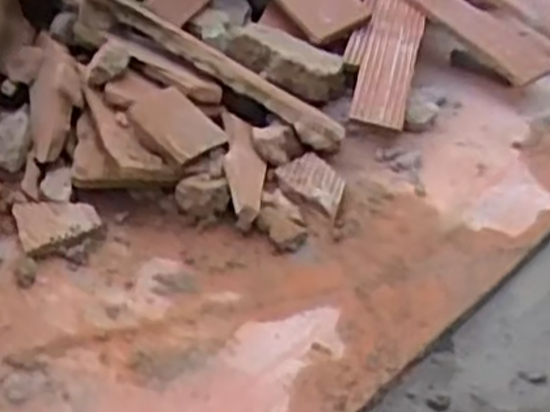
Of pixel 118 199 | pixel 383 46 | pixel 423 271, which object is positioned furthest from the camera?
pixel 383 46

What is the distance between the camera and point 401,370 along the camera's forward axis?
0.69m

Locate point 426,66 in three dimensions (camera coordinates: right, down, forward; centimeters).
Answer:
(19.0, -17.5, 110.7)

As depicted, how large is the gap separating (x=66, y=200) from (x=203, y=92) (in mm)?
180

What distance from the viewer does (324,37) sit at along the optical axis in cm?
104.3

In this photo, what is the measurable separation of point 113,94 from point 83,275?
0.20m

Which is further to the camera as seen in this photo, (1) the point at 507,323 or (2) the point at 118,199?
(2) the point at 118,199

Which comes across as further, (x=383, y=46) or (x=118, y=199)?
(x=383, y=46)

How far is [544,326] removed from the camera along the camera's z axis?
0.75 metres

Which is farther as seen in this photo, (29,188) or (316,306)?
(29,188)

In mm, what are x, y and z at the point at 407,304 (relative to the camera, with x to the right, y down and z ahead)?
(113, 84, 745)

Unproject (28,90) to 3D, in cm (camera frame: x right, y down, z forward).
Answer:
(-26.6, -12.4, 96.2)

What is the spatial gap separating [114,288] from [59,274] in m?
0.05

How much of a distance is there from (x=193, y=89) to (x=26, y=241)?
23.2 cm

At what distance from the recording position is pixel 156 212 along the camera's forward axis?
856mm

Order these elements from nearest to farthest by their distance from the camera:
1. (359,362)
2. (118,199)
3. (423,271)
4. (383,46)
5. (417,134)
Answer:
(359,362)
(423,271)
(118,199)
(417,134)
(383,46)

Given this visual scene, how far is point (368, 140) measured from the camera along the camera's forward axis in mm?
945

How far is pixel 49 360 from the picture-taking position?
697mm

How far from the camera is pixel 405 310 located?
0.74 metres

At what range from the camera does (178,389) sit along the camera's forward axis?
67.4 centimetres

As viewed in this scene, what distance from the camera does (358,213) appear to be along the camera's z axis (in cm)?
84.8

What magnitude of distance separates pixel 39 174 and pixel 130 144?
0.403 ft

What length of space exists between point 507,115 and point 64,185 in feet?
1.69
